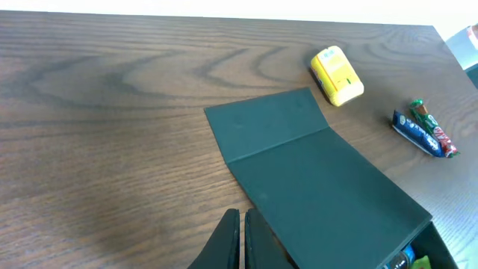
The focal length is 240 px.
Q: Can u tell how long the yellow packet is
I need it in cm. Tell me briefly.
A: Roughly 9.6 cm at its longest.
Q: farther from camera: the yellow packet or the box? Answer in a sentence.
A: It would be the yellow packet.
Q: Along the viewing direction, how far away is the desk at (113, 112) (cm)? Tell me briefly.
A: About 26.9 cm from the camera.
